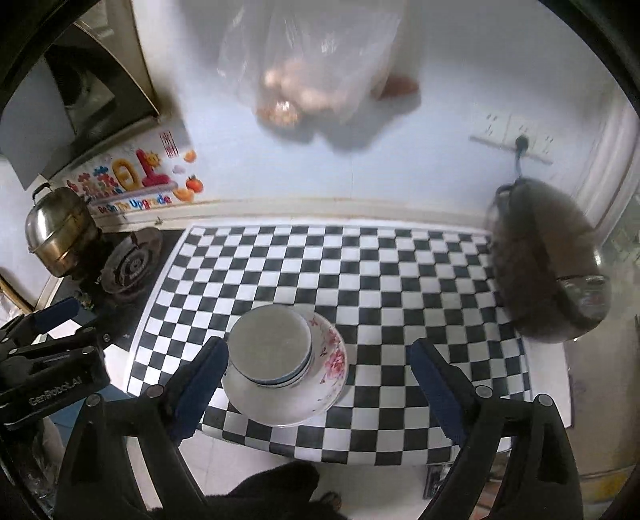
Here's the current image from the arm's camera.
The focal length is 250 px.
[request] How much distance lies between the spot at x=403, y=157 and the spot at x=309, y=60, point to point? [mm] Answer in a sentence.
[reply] The distance separating the spot at x=403, y=157 and the spot at x=309, y=60 is roughly 302 millimeters.
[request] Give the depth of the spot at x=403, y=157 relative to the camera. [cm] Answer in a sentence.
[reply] The z-distance from the camera to the spot at x=403, y=157 is 49.4 centimeters.
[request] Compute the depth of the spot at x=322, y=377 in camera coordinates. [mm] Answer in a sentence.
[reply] Relative to the camera, the spot at x=322, y=377 sits at a depth of 369 millimeters.
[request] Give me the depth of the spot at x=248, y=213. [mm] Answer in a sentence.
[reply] In camera coordinates, the spot at x=248, y=213 has a depth of 692 millimeters.
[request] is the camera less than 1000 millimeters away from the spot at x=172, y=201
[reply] Yes
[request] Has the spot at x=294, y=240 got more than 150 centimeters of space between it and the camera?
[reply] No
